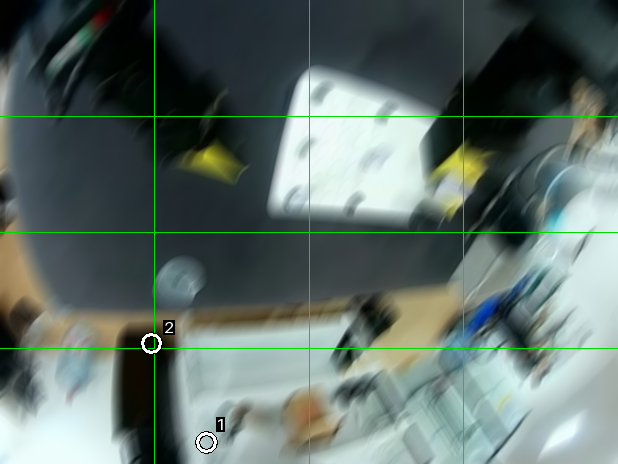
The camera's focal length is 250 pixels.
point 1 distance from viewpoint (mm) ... 1043
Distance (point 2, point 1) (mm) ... 708
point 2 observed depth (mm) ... 1200
